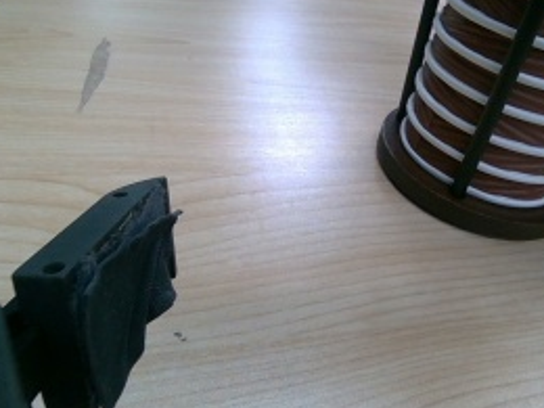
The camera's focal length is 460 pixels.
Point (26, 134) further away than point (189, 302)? yep
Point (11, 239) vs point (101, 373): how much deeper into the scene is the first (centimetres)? 9.9
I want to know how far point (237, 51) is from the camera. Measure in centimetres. 31.4
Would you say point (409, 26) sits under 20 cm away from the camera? nope
